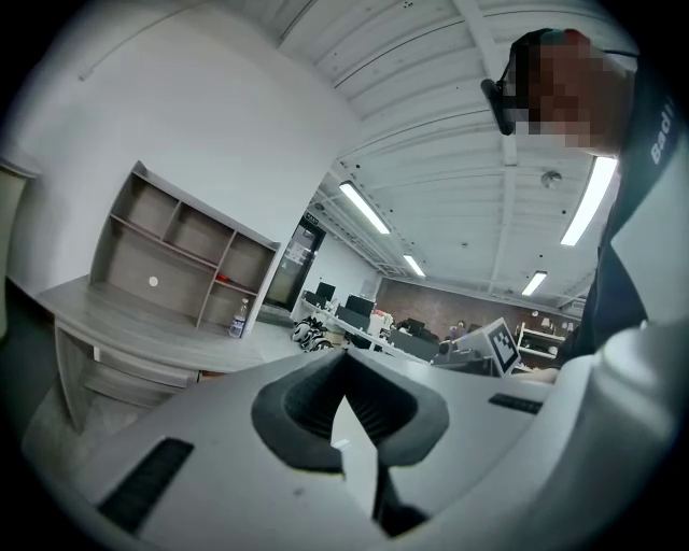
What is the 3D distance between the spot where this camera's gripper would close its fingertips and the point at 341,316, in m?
3.06

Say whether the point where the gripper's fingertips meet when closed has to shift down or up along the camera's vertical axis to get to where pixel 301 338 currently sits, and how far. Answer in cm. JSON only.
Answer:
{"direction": "down", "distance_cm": 118.2}

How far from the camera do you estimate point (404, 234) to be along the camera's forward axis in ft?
10.91

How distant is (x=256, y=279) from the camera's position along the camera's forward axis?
3.022 feet

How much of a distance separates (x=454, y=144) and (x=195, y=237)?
2295 mm

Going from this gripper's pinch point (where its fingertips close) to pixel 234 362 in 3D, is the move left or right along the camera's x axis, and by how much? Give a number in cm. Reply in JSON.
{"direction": "left", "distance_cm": 47.2}

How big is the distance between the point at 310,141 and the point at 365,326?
8.310 feet

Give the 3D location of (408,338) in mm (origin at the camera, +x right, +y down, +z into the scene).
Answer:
(886, 907, 2082)

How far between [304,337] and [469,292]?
4.50 m

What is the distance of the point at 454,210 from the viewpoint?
2.08 meters

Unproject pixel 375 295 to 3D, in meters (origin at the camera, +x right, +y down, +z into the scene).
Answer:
(1.012, 0.736, 5.303)

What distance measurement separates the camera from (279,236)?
1.00 metres

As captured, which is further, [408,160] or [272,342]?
[272,342]

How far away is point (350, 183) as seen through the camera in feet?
6.13

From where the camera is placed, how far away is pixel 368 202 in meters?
2.15

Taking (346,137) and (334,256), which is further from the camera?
(334,256)

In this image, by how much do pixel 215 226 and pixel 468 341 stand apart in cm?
108.3

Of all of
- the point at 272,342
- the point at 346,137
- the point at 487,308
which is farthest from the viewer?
the point at 487,308

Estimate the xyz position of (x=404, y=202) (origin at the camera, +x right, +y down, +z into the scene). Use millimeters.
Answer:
(970, -1151, 2442)

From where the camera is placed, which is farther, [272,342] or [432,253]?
[432,253]

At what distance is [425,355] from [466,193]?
7.168 feet

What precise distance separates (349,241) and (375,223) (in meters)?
1.86

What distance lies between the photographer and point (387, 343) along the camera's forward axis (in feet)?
7.33

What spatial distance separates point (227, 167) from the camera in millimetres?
697

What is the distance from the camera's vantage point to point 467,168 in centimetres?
138.6

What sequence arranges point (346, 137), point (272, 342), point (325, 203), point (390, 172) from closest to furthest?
1. point (346, 137)
2. point (390, 172)
3. point (272, 342)
4. point (325, 203)

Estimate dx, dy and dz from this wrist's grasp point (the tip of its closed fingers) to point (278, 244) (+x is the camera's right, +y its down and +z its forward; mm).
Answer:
(-398, -221, 799)
